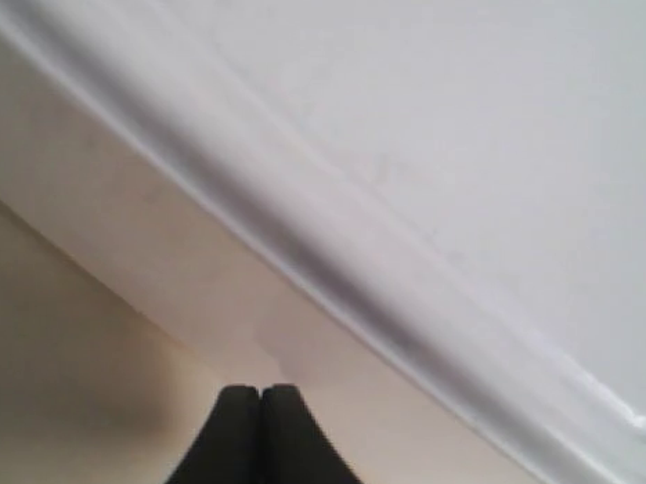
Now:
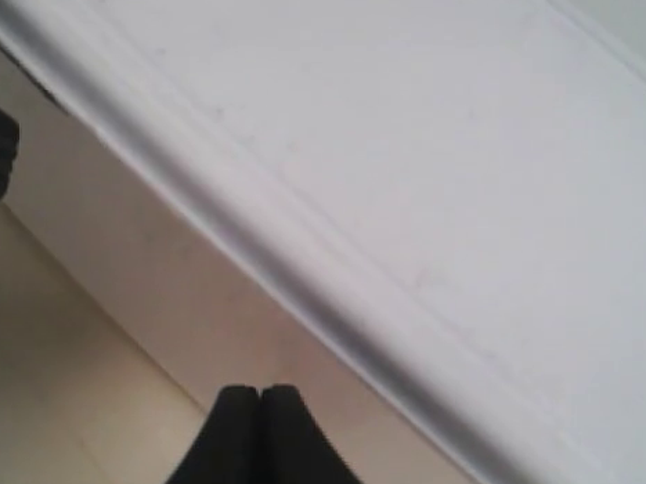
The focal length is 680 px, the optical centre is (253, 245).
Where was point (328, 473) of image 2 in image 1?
on the gripper
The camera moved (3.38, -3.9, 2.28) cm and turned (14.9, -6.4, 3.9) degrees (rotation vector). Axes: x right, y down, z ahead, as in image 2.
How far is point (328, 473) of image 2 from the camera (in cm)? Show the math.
In image 1: it moves with the camera, so can't triangulate
Depth: about 8.7 cm
